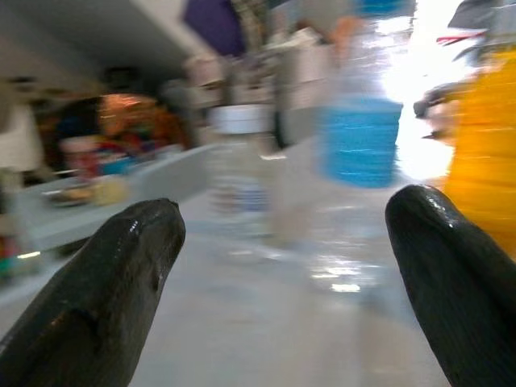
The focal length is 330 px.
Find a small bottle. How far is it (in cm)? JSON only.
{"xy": [240, 175], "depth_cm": 26.8}
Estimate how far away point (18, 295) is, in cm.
27.0
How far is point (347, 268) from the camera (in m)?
0.256
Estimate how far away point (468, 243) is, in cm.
6.6
